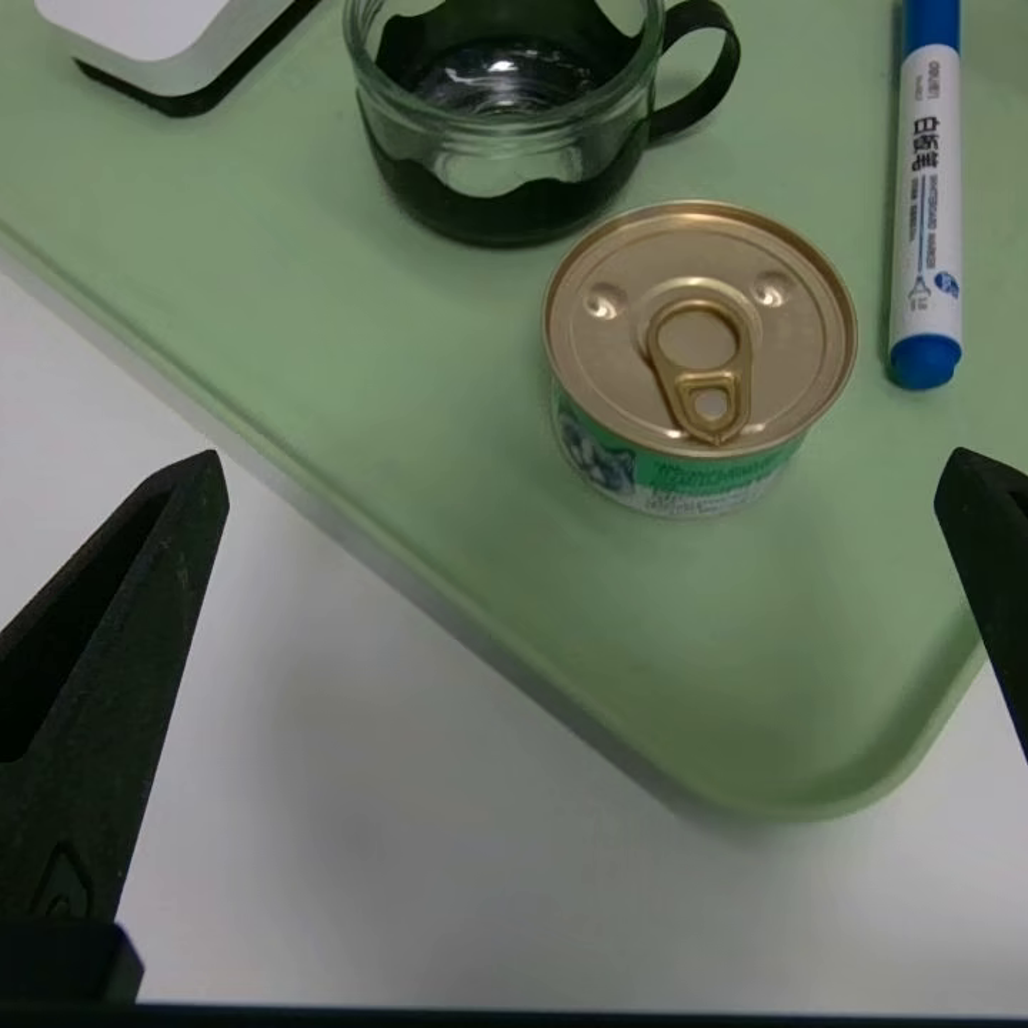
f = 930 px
Operator: Would turning the camera right swing it away from or toward the gold pull-tab lid?
(A) away from (B) toward
Robot: (B)
Operator: In image pixel coordinates, with x growing rightward, does the gold pull-tab lid have a smaller x value than the blue cap seen at <925, 354>?
(A) no (B) yes
Robot: (B)
